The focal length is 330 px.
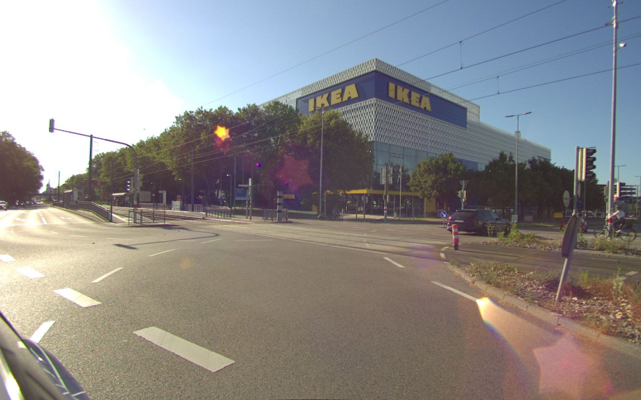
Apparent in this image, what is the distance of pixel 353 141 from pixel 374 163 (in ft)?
16.9

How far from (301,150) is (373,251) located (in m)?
44.1

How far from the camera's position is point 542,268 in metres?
7.91

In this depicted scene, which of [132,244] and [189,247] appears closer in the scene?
[189,247]

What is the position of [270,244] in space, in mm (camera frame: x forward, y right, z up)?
(12204, -1663, -1644)

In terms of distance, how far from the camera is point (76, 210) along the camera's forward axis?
43.5 meters

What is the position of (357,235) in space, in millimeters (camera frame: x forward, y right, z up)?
(16338, 2076, -1760)

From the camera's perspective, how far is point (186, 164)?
6489cm

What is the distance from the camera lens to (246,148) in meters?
67.6

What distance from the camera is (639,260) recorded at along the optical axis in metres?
9.24

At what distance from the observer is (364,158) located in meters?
55.6

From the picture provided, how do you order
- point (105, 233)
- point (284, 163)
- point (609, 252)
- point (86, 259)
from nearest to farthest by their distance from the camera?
point (86, 259)
point (609, 252)
point (105, 233)
point (284, 163)

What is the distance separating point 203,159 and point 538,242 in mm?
56568

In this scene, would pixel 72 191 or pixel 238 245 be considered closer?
pixel 238 245

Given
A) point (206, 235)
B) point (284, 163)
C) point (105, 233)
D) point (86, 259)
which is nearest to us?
point (86, 259)

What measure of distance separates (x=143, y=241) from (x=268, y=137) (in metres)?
46.9

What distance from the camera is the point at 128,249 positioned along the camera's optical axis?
434 inches

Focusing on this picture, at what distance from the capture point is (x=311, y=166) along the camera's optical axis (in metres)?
51.5

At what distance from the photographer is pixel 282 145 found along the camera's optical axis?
60.4m

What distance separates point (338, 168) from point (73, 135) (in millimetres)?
33336

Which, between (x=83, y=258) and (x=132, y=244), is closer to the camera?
(x=83, y=258)

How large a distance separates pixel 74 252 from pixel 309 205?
41.7m

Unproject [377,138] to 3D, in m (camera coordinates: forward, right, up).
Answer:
(70.05, 13.00, 12.42)
